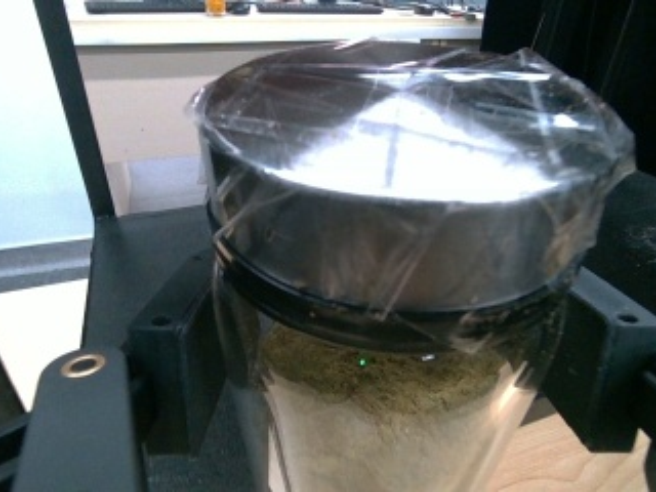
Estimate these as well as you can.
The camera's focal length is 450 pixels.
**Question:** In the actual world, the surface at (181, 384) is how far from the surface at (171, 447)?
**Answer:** about 0.5 inches

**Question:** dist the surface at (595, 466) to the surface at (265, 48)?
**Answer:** about 54.2 inches

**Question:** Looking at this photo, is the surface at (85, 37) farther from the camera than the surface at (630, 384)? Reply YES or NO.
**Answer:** YES

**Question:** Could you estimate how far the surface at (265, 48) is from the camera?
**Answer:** about 54.3 inches

